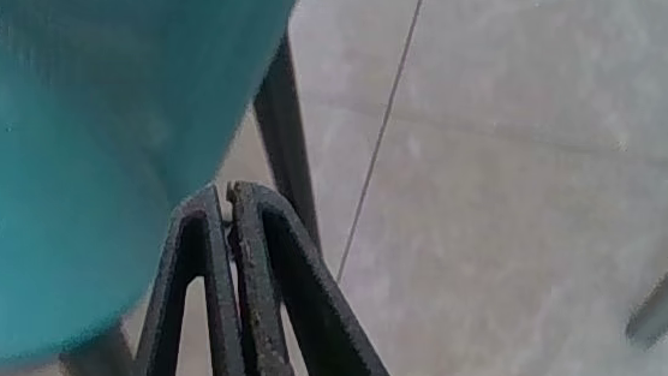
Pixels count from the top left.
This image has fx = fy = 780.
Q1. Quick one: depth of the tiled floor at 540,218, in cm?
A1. Around 102.3 centimetres.

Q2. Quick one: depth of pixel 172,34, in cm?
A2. Around 30.6 centimetres.

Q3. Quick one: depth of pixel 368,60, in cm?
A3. Around 117.6 centimetres.

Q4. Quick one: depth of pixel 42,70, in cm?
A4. Around 19.1 centimetres.

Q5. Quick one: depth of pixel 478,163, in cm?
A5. Around 107.0 centimetres.

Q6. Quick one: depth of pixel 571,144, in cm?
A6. Around 109.3 centimetres.

